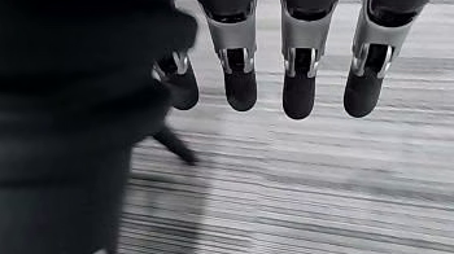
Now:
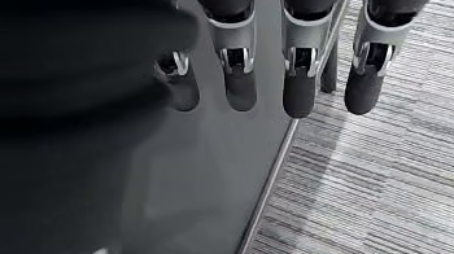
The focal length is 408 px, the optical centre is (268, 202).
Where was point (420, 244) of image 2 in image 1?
out of view
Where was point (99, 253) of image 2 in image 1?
on the gripper
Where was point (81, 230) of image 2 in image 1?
on the gripper
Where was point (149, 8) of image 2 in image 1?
on the gripper
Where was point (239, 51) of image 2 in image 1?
on the gripper
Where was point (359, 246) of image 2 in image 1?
out of view
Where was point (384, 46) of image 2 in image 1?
on the gripper
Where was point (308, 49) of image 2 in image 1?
on the gripper
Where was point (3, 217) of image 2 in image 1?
on the gripper
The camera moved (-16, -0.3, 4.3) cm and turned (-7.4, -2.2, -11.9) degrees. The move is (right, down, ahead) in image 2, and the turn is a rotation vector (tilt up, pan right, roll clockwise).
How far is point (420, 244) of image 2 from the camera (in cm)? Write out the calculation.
Same point in image 1: out of view, so can't triangulate
Depth by eye ~ 52.3 cm
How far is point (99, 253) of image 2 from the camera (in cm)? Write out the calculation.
Same point in image 1: it moves with the camera, so can't triangulate
Depth by eye ~ 8.4 cm
